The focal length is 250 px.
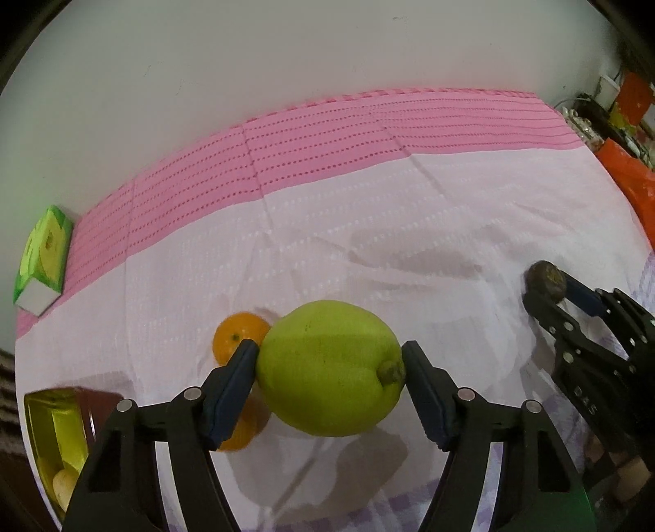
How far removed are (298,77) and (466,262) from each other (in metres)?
0.27

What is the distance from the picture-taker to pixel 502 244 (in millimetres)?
163

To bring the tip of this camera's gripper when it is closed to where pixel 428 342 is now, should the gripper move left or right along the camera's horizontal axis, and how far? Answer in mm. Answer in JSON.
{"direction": "right", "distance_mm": 63}

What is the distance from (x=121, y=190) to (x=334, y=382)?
35.0cm

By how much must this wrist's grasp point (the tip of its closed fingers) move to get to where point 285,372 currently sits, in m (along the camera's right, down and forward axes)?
(-0.016, 0.001, -0.042)

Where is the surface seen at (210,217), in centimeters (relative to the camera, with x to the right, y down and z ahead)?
(-10.2, -5.1, 19.8)

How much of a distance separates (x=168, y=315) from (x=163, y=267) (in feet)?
0.15

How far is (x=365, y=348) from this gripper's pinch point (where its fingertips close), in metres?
0.05

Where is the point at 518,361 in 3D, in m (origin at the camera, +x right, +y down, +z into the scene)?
(0.132, 0.059, 0.131)

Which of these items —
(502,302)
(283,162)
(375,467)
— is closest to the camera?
(375,467)

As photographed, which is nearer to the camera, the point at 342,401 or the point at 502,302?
the point at 342,401

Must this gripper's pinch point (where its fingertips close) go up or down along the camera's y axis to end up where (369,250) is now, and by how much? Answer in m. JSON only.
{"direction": "up", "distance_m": 0.053}

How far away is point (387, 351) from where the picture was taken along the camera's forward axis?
0.09m

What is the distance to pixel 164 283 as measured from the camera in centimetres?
17.4

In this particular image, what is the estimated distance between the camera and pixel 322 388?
8.2cm

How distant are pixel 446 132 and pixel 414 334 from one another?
238 mm

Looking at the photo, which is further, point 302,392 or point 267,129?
point 267,129

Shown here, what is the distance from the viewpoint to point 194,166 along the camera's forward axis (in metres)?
0.23

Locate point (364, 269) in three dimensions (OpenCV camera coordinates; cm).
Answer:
(2.4, -0.4, 16.7)

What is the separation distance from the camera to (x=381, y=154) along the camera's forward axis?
0.22 metres

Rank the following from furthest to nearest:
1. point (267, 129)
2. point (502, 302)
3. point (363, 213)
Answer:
point (267, 129)
point (363, 213)
point (502, 302)

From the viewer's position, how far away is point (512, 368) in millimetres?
130

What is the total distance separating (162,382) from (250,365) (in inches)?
4.15

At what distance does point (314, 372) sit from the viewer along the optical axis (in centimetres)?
8.4

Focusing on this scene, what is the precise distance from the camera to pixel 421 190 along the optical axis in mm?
194

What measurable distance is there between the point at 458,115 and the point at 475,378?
1.027ft

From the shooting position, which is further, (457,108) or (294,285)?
(457,108)
